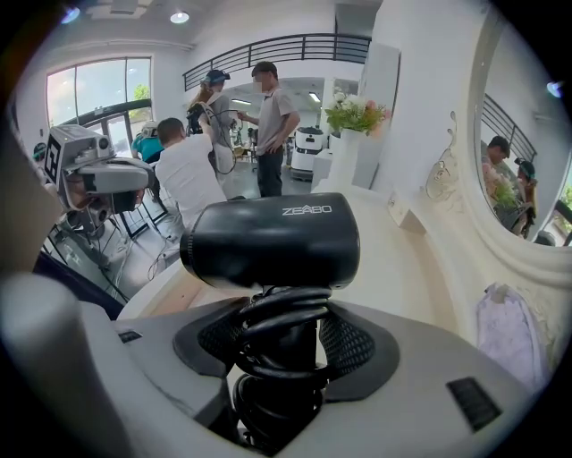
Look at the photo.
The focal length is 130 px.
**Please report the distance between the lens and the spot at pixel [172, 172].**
0.616 metres

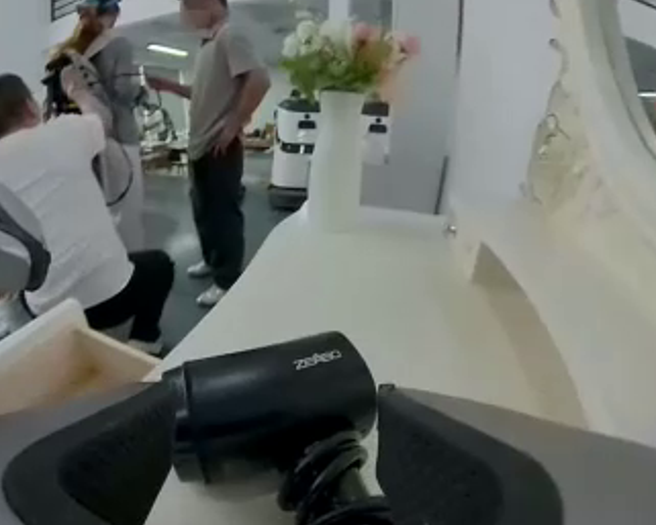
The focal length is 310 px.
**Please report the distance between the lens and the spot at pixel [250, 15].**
3.091 metres

